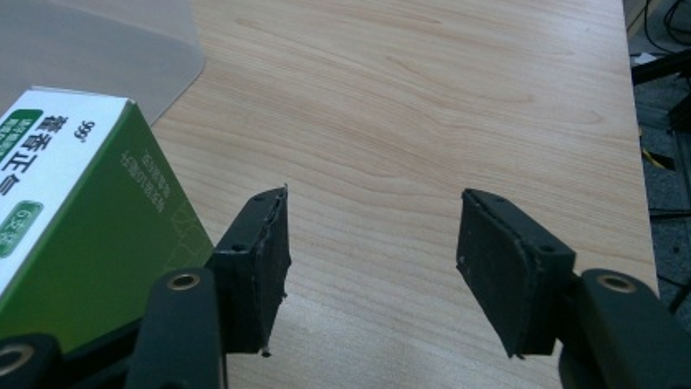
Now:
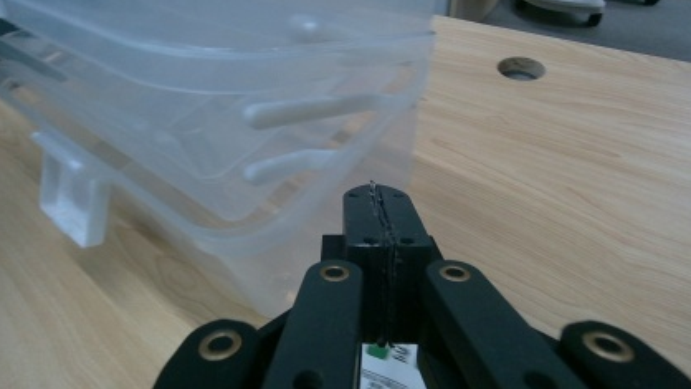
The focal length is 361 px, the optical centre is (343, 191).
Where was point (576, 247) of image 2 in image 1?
[392, 116]
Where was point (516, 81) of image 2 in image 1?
out of view
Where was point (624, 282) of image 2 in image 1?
[439, 144]
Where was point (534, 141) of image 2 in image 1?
[354, 13]
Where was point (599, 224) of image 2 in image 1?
[417, 90]
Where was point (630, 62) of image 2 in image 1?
out of view
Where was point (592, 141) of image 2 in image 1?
[414, 10]
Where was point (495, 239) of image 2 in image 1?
[303, 119]
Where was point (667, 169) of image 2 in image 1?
[483, 32]
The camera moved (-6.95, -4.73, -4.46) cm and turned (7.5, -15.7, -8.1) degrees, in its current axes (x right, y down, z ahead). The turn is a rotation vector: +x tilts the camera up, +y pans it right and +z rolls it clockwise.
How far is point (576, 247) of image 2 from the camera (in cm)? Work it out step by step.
In image 1: (392, 116)
Lens distortion: small
With the camera's turn undone = (392, 116) rotated by (-7.5, 15.7, 8.1) degrees = (505, 176)
Parallax in x = 505 − 576 = -71 px
Pixels from centre = 505 − 343 = 162 px
Depth = (focal length × move right − pixels from centre × move ahead) / parallax = (361 × (-6.95) − 162 × (-4.46)) / (-71) = (-2508.95 − (-722.52)) / (-71) = -1786.43 / (-71) = 25.2 cm
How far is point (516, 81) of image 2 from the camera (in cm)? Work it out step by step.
In image 1: out of view, so can't triangulate
Depth by eye ≈ 38.0 cm
